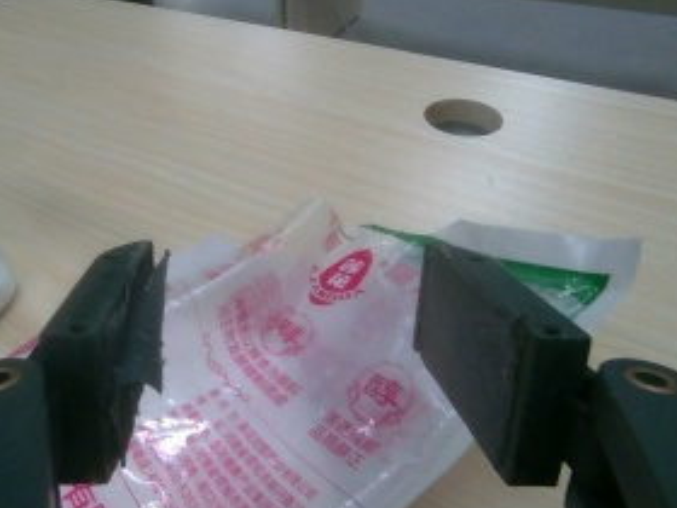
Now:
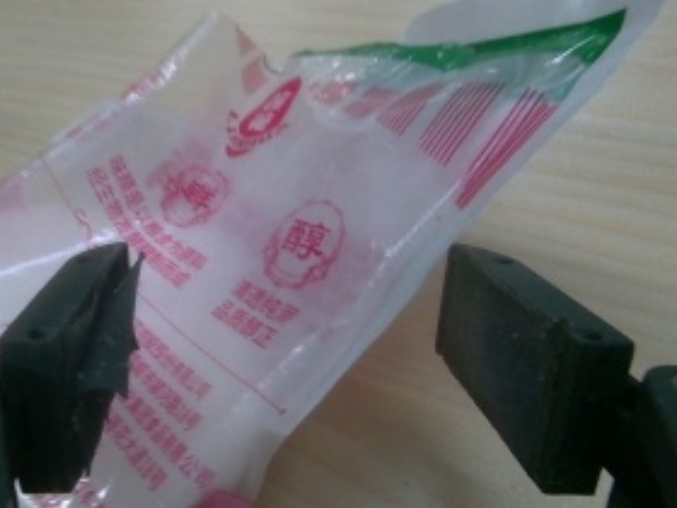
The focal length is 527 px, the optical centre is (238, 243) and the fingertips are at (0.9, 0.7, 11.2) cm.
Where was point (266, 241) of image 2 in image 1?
[349, 384]
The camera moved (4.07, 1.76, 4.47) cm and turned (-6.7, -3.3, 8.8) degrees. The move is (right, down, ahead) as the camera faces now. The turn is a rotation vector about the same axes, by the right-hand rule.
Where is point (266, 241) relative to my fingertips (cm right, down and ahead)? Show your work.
Match in image 1: (349, 384)
Lens distortion: small
With the camera's turn undone = (349, 384) rotated by (6.7, 3.3, -8.8) degrees = (394, 301)
Disparity in x = 394 − 266 = 128 px
Pixels from centre = 394 − 238 = 156 px
Depth = (focal length × move right − pixels from centre × move ahead) / disparity = (527 × 4.07 − 156 × 4.47) / 128 = (2144.89 − 697.32) / 128 = 1447.57 / 128 = 11.3 cm
Right of the camera = (x − centre x) × depth / focal length = (266 − 238) × 11.3 / 527 = 0.6 cm
Down from the camera = (y − centre y) × depth / focal length = (241 − 243) × 11.3 / 527 = 0.0 cm
From the fingertips = (right, down, depth) − fingertips = (0.6, 0.0, 11.3) − (0.9, 0.7, 11.2) = (-0.3, -0.7, 0.1) cm
Between the fingers? yes
